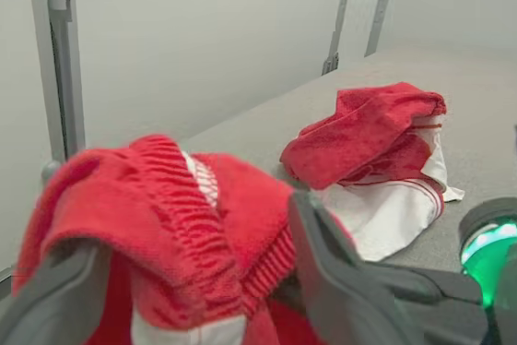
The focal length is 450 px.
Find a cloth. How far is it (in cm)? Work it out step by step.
Location: (362, 155)
Endpoints: (336, 101), (436, 218)
Size in pixels = sqrt((436 - 336)^2 + (218 - 101)^2) = 154 px
Actual size: about 15.0 cm
Distance from the camera = focal length * actual size / size in pixels = 450 * 15.0 / 154 = 43.8 cm
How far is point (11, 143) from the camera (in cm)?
70.0
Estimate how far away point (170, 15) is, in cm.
87.1
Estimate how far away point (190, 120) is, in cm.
104.9
